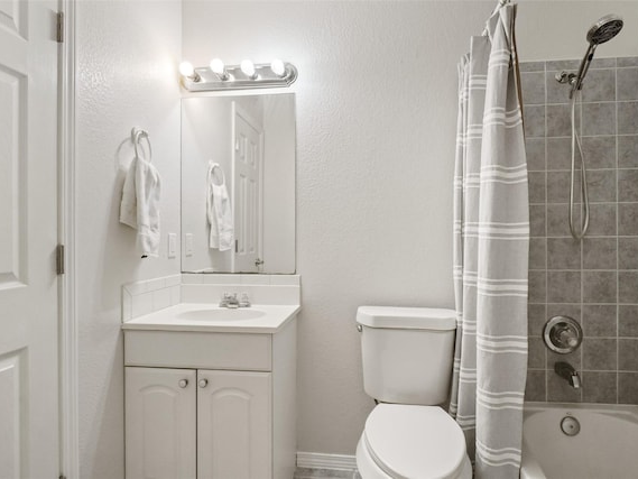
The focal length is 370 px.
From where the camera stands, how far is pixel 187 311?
5.99 ft

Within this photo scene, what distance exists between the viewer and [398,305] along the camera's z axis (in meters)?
1.86

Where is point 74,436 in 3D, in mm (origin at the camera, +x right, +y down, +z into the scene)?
(-838, 678, 1312)

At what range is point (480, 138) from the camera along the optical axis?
4.71ft

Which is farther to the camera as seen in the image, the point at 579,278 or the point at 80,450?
the point at 579,278

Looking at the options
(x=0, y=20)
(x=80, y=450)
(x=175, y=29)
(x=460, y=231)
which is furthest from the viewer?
(x=175, y=29)

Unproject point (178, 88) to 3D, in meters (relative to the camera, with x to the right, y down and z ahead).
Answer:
(-0.74, -0.81, 2.02)

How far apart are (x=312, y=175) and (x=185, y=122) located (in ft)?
2.47

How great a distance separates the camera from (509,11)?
119 centimetres

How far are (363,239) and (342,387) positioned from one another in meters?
0.76

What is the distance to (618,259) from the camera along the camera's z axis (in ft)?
5.49

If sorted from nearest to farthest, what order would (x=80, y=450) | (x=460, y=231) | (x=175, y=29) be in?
(x=80, y=450)
(x=460, y=231)
(x=175, y=29)

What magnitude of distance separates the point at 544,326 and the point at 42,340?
6.53ft

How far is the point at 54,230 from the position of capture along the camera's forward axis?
4.09 ft

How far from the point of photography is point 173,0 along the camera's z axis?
1955 mm

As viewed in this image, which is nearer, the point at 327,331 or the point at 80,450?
the point at 80,450

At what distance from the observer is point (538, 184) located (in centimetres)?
172

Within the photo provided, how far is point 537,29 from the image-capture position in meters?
1.76

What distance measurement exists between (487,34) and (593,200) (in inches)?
35.6

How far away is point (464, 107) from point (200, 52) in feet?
4.60

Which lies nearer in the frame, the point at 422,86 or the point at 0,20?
the point at 0,20

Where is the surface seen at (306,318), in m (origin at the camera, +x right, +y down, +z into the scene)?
(-0.06, 0.40, 1.93)

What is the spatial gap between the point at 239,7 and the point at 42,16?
3.40 ft
